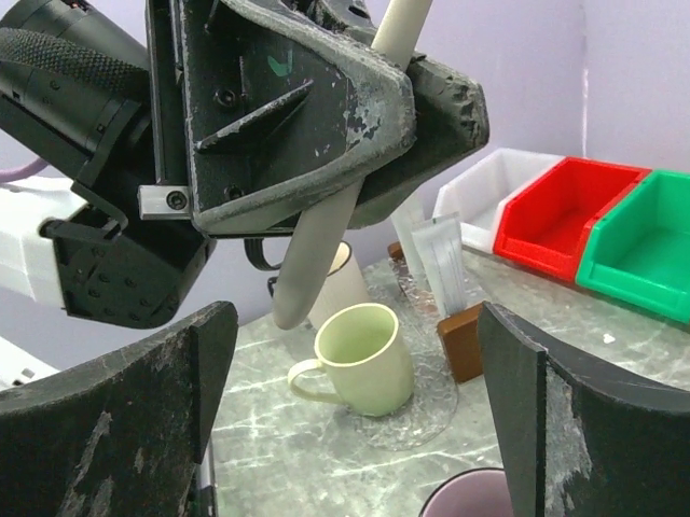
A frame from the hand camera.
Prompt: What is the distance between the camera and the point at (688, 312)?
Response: 42.1 cm

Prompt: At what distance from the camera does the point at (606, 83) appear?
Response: 69.4 cm

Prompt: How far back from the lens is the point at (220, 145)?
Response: 13.3 cm

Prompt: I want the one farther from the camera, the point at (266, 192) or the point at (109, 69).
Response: the point at (109, 69)

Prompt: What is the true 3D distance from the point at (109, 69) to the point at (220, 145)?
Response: 9.9 cm

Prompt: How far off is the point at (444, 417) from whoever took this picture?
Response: 46.1 cm

